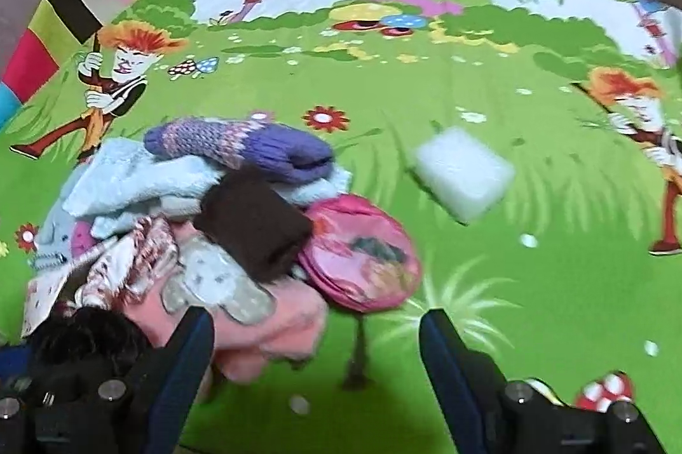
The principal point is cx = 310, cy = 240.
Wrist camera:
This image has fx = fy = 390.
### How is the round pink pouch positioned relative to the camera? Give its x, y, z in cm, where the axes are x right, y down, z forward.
(2.5, 2.6, 20.5)

